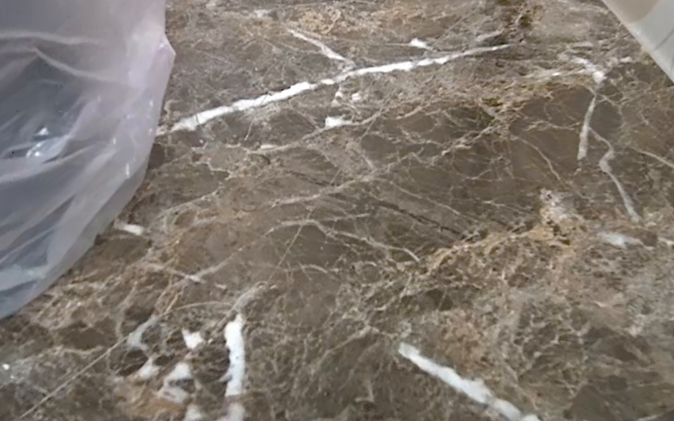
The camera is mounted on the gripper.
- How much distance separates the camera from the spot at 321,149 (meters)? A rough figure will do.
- The spot at 321,149 lies at roughly 0.24 m from the camera.
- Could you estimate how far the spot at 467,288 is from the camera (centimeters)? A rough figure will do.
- The estimated depth of the spot at 467,288 from the camera is 21 cm.
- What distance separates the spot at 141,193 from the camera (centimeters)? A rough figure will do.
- In this image, the depth of the spot at 141,193 is roughly 22 cm.
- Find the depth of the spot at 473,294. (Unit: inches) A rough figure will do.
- The spot at 473,294 appears at a camera distance of 8 in.
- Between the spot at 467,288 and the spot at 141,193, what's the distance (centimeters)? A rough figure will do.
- Measured point to point, the spot at 467,288 and the spot at 141,193 are 13 cm apart.
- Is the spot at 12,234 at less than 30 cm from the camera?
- yes
